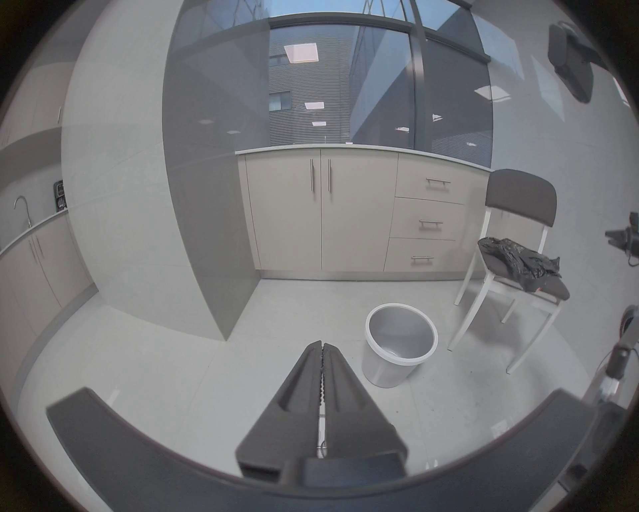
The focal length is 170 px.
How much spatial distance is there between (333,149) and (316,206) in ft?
0.935

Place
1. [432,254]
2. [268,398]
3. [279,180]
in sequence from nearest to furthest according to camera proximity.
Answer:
[268,398] → [279,180] → [432,254]

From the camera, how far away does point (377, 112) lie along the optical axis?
1.062 metres

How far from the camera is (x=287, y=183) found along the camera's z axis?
0.796 metres

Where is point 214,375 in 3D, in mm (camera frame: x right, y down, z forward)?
(-411, 470, 532)

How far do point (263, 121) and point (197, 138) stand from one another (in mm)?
740

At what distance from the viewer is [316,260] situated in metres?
0.994

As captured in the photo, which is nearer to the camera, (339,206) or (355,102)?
(339,206)

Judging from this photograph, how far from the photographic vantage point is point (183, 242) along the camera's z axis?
451 millimetres

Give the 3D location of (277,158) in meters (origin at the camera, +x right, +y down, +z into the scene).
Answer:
(-0.195, -0.468, 0.738)

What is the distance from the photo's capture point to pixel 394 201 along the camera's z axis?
0.812 meters

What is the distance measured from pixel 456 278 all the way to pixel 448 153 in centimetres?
103.8

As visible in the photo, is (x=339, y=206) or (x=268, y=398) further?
(x=339, y=206)

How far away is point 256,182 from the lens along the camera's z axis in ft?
2.607

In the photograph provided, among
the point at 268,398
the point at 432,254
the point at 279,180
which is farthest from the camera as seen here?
the point at 432,254

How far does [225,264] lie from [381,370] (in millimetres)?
727

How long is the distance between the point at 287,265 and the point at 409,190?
31.11 inches

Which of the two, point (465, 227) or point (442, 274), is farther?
point (442, 274)

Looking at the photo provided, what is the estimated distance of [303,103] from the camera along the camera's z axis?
106.8 cm

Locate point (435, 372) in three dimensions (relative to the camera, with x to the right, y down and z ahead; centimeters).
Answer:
(46.7, 46.0, 52.4)

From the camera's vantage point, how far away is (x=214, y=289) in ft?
2.028

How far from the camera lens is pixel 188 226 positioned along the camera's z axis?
470mm

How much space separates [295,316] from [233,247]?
46.2 cm
